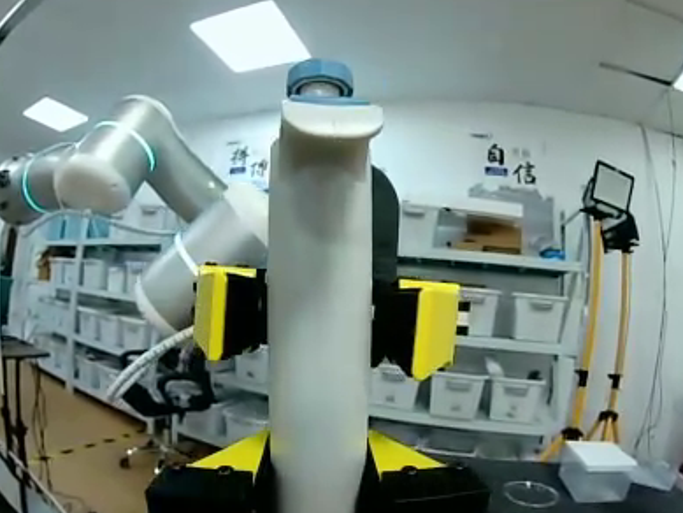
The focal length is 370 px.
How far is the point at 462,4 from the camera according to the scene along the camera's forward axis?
5.207 ft

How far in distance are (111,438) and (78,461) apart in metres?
0.430

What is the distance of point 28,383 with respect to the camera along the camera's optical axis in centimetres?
233.3

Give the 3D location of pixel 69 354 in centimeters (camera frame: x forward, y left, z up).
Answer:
(255.6, 241.3, -79.9)

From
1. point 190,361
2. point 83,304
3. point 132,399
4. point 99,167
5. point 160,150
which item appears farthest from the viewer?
point 83,304

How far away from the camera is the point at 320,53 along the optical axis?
87.25 inches

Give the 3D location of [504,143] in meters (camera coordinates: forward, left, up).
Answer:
(2.353, -1.146, 0.818)

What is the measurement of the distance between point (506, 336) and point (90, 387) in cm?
312.2

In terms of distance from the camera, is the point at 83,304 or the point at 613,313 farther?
the point at 83,304

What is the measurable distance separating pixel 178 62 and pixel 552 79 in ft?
8.598

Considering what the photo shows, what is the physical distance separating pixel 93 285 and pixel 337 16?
2.714 meters

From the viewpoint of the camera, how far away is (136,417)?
2327 millimetres

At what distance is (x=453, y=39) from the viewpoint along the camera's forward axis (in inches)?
74.66

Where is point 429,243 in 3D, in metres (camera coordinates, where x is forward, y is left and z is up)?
(1.886, -0.453, 0.074)

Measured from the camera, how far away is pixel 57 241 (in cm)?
286.4

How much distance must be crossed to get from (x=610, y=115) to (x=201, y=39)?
295.8cm

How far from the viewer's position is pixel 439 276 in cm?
223.7

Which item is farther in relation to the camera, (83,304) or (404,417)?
(83,304)

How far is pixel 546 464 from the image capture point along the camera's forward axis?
55.0cm

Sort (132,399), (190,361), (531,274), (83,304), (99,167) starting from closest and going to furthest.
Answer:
(99,167), (132,399), (190,361), (531,274), (83,304)

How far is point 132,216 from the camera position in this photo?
256.7 centimetres

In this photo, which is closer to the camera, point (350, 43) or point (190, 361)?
point (190, 361)

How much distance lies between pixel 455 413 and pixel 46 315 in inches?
148.84
